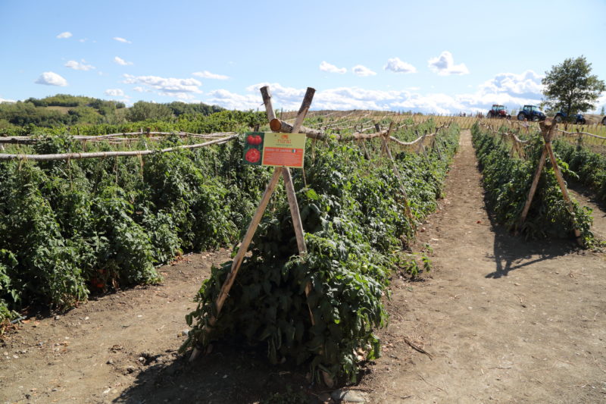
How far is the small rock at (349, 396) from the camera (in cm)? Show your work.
Endpoints: (331, 394), (367, 398)
True size: about 30.8 cm
Size in pixels = sqrt((367 - 331)^2 + (398 - 394)^2) = 36 px
Focal length: about 380 px
Depth = focal length * true size / size in pixels = 380 * 30.8 / 36 = 325.1 cm
